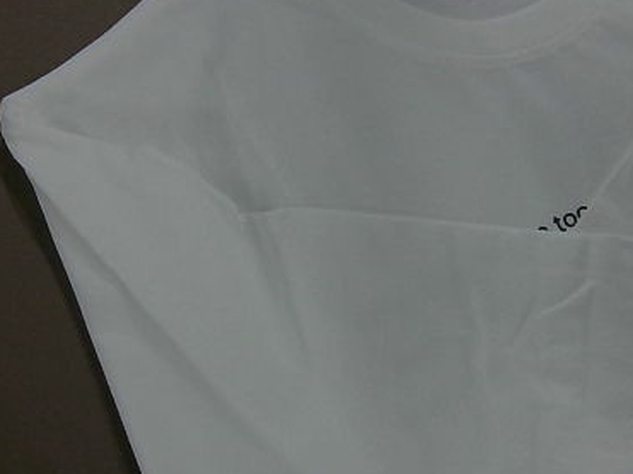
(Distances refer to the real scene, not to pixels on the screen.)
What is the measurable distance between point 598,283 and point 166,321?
18.9 centimetres

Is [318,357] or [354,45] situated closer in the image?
[318,357]

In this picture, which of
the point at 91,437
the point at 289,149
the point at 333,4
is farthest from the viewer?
the point at 333,4

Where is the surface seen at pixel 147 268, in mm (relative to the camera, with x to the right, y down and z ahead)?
(-69, 13, 324)

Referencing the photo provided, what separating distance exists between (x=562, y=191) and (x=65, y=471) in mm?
243

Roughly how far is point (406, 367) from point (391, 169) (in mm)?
88

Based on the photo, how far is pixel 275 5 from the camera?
1.205 feet

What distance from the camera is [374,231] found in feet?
1.13

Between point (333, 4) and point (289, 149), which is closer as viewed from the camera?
point (289, 149)

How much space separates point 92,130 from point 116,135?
0.01m

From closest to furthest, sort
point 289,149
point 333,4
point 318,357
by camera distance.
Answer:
point 318,357
point 289,149
point 333,4

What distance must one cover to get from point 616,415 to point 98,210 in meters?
0.23

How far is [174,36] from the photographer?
0.36m

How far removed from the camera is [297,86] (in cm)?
35.8

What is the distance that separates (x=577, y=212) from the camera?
0.36m

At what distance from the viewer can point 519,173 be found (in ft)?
1.19

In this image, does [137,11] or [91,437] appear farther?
[137,11]

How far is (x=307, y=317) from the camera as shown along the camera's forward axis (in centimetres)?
32.8

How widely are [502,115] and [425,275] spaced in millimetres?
88

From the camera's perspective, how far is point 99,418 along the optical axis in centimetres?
30.5

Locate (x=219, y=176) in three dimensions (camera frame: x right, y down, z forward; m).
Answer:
(-0.042, -0.026, 0.340)

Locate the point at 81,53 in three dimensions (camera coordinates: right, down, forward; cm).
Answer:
(-10.2, -7.9, 34.7)

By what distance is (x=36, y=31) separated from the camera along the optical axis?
1.142 feet
